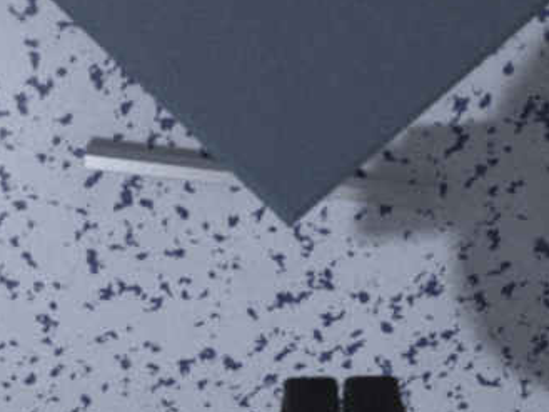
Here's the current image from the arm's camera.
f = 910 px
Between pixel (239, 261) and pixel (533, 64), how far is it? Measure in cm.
about 6 cm
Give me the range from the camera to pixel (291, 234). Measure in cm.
about 15 cm
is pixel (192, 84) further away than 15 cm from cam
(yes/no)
no
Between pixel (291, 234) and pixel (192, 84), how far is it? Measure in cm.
about 8 cm
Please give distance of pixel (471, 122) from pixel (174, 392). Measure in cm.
about 7 cm
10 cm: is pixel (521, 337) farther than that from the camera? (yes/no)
yes
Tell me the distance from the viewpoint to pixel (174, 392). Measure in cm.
about 16 cm
